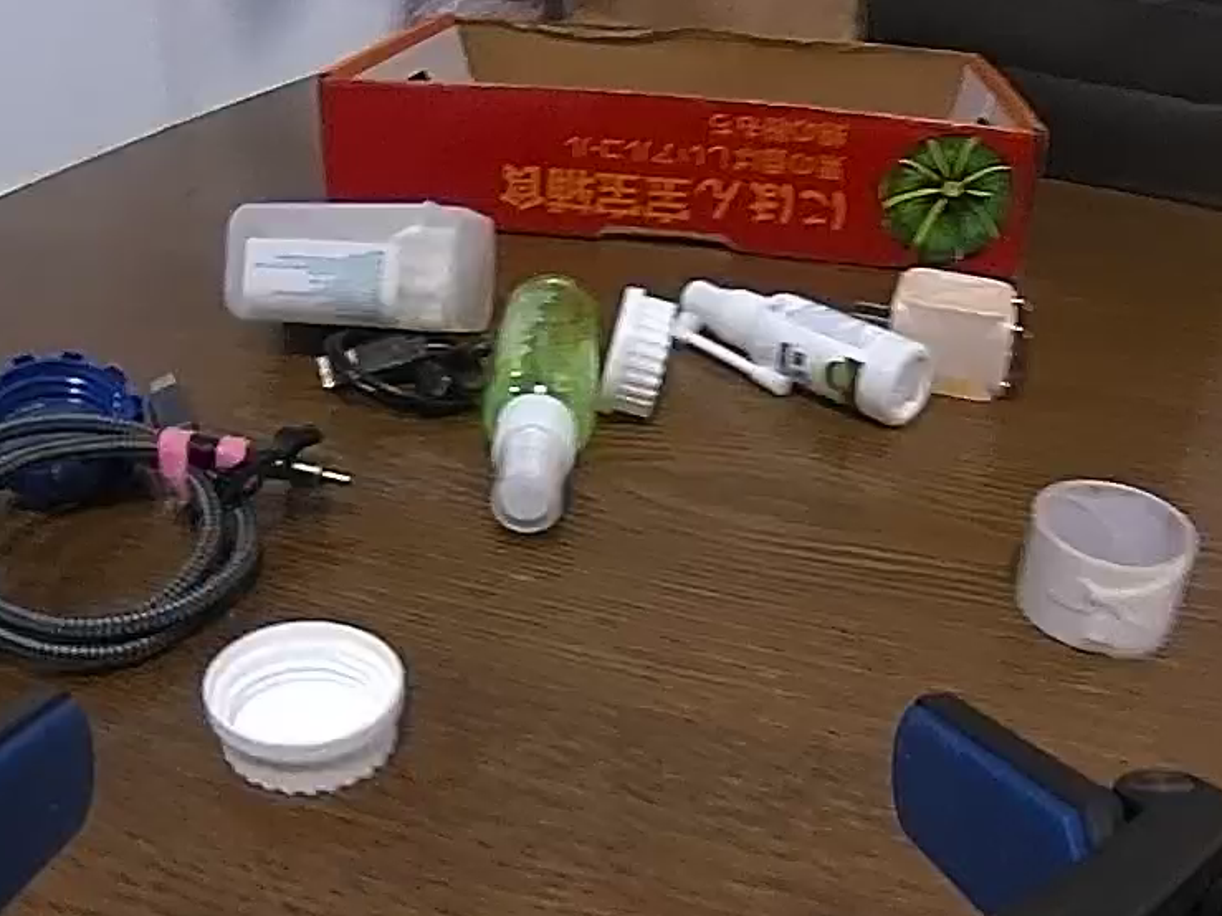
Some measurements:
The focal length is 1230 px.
**Question:** Turned upside down by a half turn, would the image show the white tape roll at [1108, 567] in its right half?
A) yes
B) no
**Answer:** B)

**Question:** Knock the green spray bottle at [541, 397] into the white nozzle bottle at [802, 348]: which way does the white nozzle bottle at [802, 348] go on camera, left or right?
A) right
B) left
**Answer:** A)

**Question:** If I tell a helper to swap the blue lid at [55, 387] with the green spray bottle at [541, 397], in which direction would they carry the blue lid at [55, 387] across the image, right or left?
A) left
B) right
**Answer:** B)

**Question:** Of the two upright gridlines in a rule-of-thirds overlay, which one, right or left, is closer to the white tape roll at [1108, 567]?
A) left
B) right
**Answer:** B)

**Question:** If something were placed exactly halfway between the blue lid at [55, 387] and the beige plug at [954, 336], would it appear to the left of the blue lid at [55, 387]?
A) no
B) yes
**Answer:** A)

